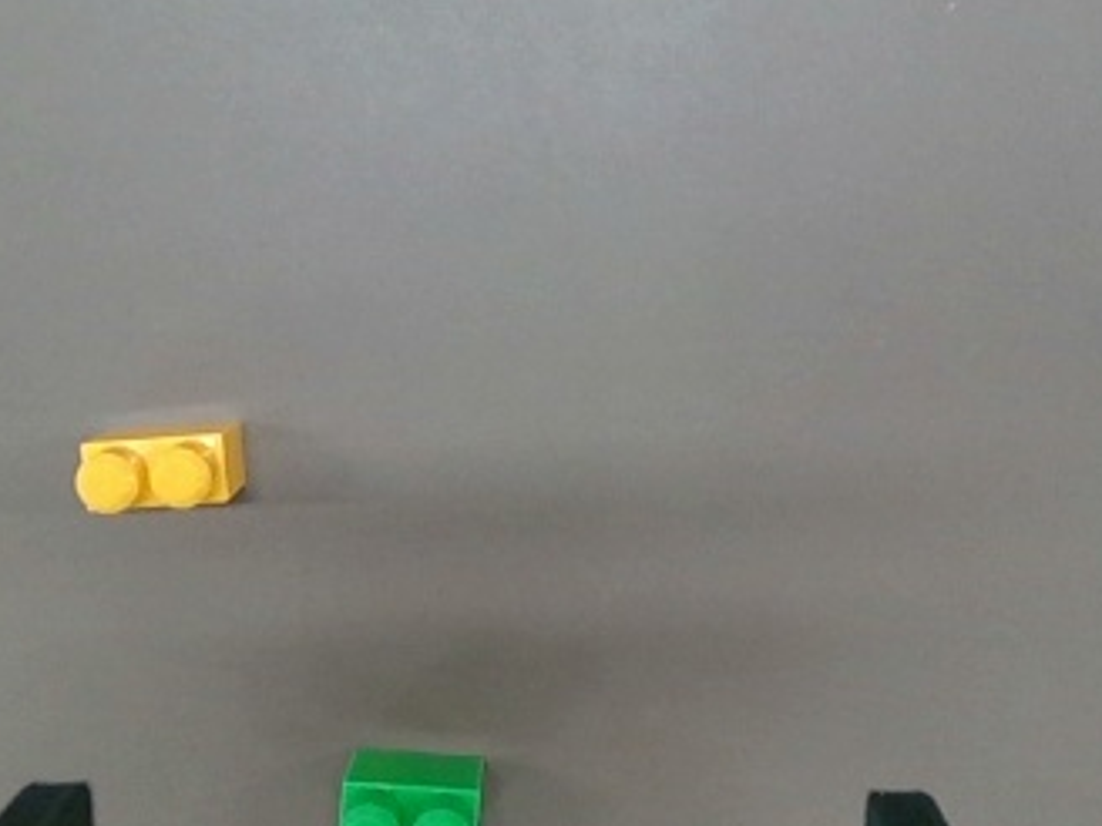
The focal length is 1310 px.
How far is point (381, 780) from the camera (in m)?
0.596
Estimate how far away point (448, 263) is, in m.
0.602
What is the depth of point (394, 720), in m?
0.624
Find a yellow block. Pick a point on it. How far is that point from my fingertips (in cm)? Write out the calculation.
Where the fingertips would meet: at (486, 819), depth ≈ 16.4 cm
Yellow block: at (173, 465), depth ≈ 55.6 cm
Ahead = object depth - fingertip depth = 55.6 - 16.4 = 39.2 cm
Right of the fingertips ≈ -15.9 cm
Down from the fingertips ≈ -0.3 cm
Total distance = sqrt(ahead^2 + right^2 + down^2) = sqrt(39.2^2 + (-15.9)^2 + (-0.3)^2) = 42.3 cm
